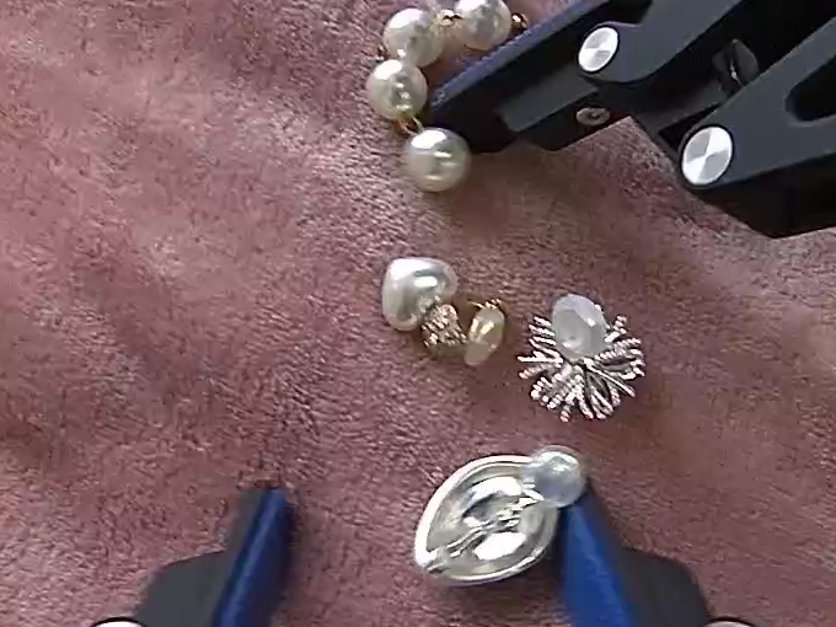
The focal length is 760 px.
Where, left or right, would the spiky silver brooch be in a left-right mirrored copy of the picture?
Left.
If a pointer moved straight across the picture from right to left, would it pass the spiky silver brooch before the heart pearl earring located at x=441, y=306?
Yes.
